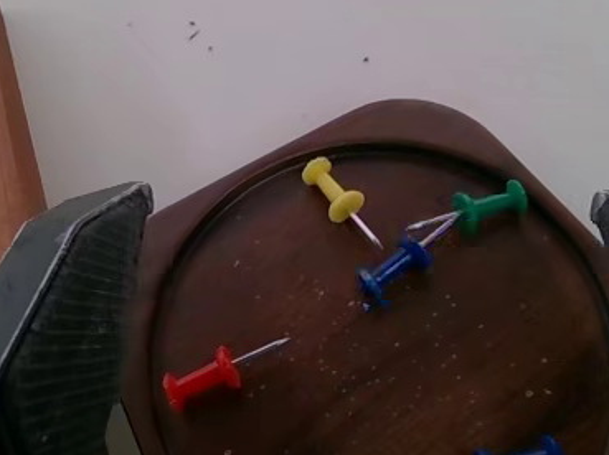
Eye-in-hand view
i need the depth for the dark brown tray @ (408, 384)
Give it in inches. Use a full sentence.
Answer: The camera is separated from the dark brown tray @ (408, 384) by 5.1 inches.
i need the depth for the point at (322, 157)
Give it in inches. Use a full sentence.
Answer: The camera is separated from the point at (322, 157) by 6.0 inches.
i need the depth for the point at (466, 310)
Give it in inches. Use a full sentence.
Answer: The camera is separated from the point at (466, 310) by 5.3 inches.
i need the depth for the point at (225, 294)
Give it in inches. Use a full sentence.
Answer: The camera is separated from the point at (225, 294) by 5.4 inches.
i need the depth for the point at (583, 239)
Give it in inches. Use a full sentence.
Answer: The camera is separated from the point at (583, 239) by 5.5 inches.
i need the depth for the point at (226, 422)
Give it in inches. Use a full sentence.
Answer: The camera is separated from the point at (226, 422) by 4.9 inches.
